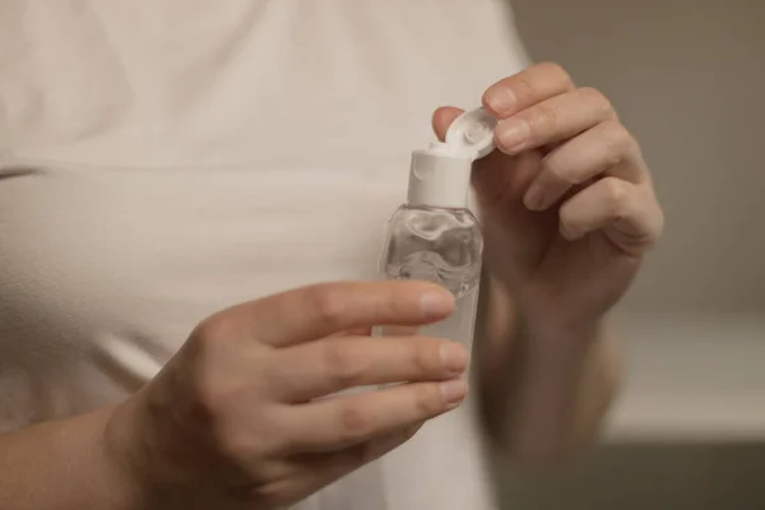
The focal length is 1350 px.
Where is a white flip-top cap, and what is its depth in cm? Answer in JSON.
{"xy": [451, 162], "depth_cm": 45.4}
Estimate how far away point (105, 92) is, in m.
0.522
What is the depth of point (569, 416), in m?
0.604
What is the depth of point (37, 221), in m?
0.494
